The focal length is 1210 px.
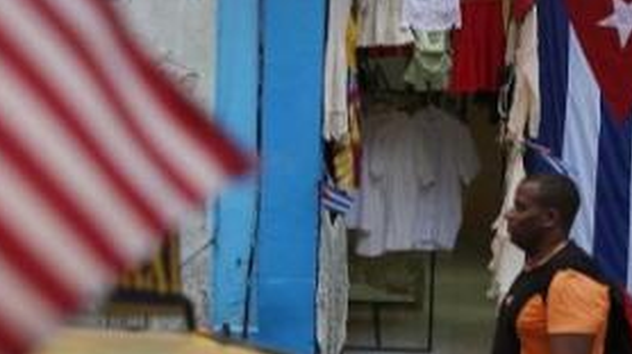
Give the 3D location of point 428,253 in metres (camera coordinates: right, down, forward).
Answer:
(0.71, 0.48, 7.58)

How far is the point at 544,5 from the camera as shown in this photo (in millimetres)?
6035

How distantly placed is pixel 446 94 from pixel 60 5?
18.9 ft

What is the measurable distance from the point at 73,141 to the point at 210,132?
17 centimetres

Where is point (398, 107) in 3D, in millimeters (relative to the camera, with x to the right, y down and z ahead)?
(483, -402, 7016)

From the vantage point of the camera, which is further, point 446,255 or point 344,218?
point 446,255

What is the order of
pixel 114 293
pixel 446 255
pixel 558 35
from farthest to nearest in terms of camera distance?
pixel 446 255
pixel 558 35
pixel 114 293

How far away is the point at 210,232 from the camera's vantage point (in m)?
6.39

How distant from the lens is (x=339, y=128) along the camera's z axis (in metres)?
6.22

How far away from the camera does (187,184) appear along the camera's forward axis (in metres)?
1.35

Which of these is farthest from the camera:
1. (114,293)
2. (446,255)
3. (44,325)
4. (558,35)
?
(446,255)

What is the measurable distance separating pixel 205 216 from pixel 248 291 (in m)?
0.45

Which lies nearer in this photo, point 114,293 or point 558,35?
point 114,293

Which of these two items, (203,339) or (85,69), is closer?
(85,69)

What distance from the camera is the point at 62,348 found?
251cm

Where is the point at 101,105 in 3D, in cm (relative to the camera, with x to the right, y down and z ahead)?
(-23, -8, 133)

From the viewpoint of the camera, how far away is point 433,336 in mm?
7715

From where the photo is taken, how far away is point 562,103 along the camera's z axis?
20.0 feet

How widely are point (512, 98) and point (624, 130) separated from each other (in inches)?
23.3

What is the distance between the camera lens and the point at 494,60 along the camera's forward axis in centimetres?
625

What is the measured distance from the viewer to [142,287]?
2587 millimetres

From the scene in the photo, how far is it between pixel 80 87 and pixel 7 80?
0.08 m

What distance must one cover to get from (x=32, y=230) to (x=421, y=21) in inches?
199
